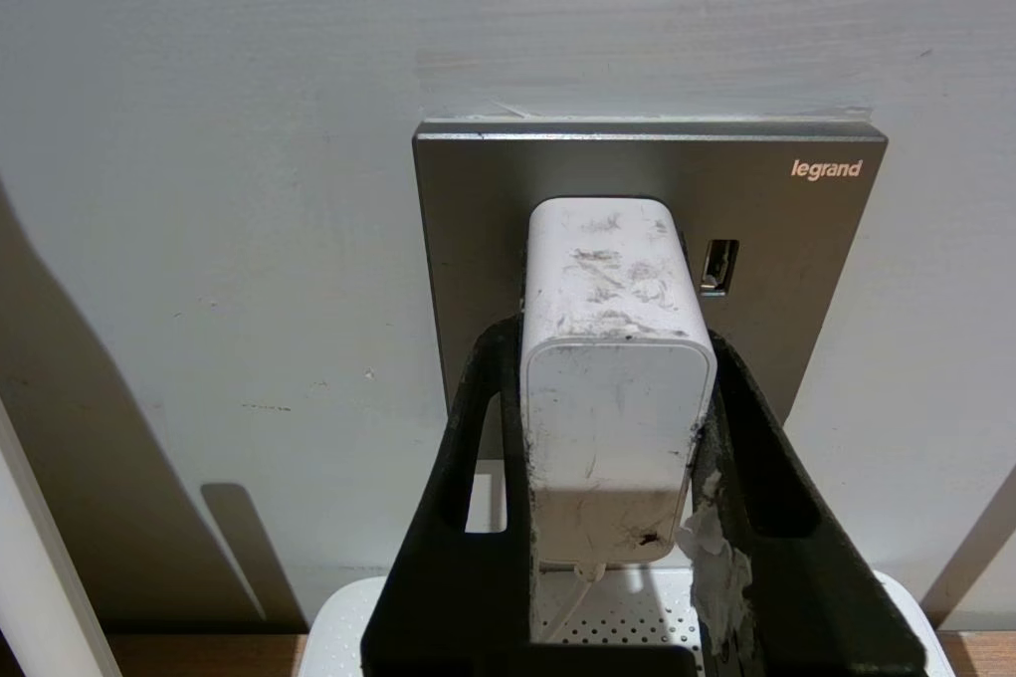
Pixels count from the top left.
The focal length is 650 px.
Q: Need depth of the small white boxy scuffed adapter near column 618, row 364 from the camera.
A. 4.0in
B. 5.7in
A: A. 4.0in
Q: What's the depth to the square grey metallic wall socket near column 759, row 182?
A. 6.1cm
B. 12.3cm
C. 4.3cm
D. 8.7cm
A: B. 12.3cm
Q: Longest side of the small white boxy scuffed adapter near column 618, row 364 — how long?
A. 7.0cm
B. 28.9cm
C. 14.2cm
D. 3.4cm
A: A. 7.0cm
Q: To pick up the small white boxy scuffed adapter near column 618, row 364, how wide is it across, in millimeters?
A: 31mm
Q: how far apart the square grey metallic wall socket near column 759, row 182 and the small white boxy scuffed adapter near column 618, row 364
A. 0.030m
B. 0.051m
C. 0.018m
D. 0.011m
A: B. 0.051m
